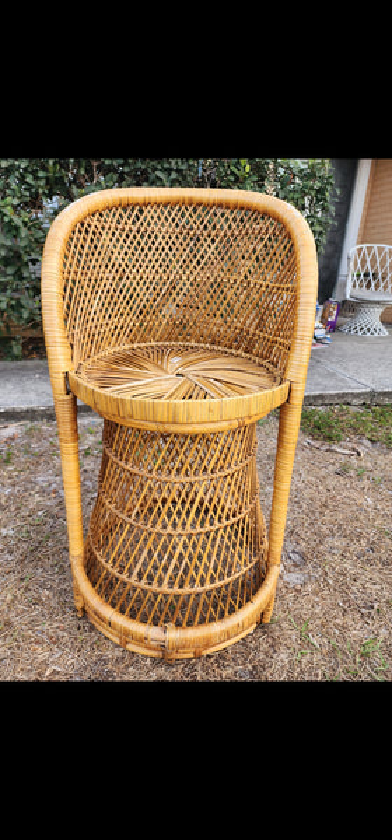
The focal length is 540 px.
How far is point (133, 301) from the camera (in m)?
1.395
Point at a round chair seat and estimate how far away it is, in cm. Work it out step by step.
Position in the image: (178, 384)
Edge pixels: (69, 381), (287, 387)
Span in the image = sqrt((287 - 69)^2 + (387 - 381)^2) = 218 px
Actual span ≈ 43.1 cm
Distance from the camera = focal length * actual span / span in the image = 540 * 43.1 / 218 = 106.8 cm
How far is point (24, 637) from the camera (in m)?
1.141
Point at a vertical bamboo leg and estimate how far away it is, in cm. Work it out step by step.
Position in the image: (282, 482)
Edge pixels: (265, 622), (293, 395)
Span in the image = sqrt((293 - 265)^2 + (622 - 395)^2) = 229 px
Actual span ≈ 47.2 cm
Distance from the camera = focal length * actual span / span in the image = 540 * 47.2 / 229 = 111.3 cm
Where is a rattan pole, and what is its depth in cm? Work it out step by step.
Position in the image: (70, 480)
Edge pixels: (67, 394), (79, 612)
Span in the image = sqrt((79 - 67)^2 + (612 - 394)^2) = 218 px
Actual span ≈ 45.0 cm
Distance from the camera = focal length * actual span / span in the image = 540 * 45.0 / 218 = 111.5 cm
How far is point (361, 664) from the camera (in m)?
1.114
